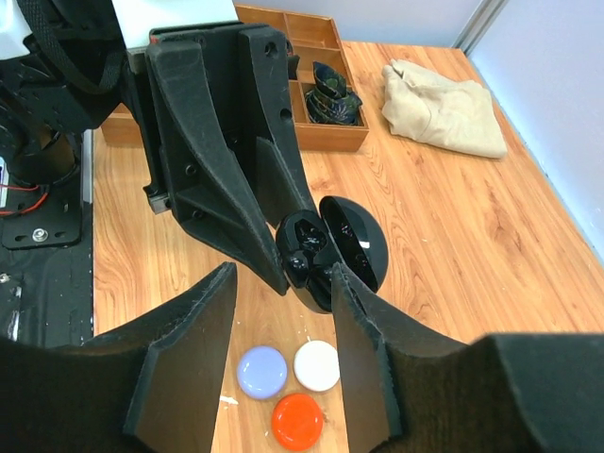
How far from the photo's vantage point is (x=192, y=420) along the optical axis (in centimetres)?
8.7

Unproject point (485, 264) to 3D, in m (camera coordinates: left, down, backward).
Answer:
(-0.261, 0.057, -0.511)

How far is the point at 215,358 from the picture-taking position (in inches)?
4.37

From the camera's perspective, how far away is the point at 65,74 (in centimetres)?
22.7

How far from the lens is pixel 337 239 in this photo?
0.533 ft

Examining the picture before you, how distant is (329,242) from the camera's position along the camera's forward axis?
16.3 centimetres

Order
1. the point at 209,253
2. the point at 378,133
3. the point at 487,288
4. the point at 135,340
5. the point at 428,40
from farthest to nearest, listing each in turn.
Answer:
1. the point at 428,40
2. the point at 378,133
3. the point at 487,288
4. the point at 209,253
5. the point at 135,340

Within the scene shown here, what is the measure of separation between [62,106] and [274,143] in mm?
172

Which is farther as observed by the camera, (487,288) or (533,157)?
(533,157)

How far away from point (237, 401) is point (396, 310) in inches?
12.22

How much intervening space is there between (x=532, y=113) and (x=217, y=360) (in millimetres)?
777

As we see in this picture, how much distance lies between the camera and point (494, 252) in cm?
52.7

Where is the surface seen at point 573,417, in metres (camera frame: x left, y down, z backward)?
(-0.023, 0.016, -0.030)

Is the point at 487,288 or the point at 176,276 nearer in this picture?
the point at 176,276

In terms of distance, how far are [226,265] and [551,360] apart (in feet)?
0.386

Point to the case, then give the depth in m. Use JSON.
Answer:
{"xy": [316, 260], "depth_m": 0.161}

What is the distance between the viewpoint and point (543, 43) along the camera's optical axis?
65.2cm

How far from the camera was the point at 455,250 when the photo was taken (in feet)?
1.674
